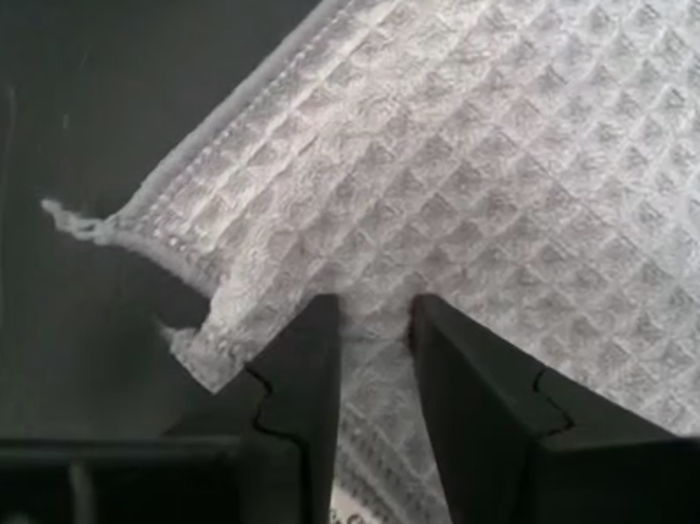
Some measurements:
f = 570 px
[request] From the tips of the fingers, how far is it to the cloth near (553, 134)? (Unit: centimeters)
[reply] 4.6 cm
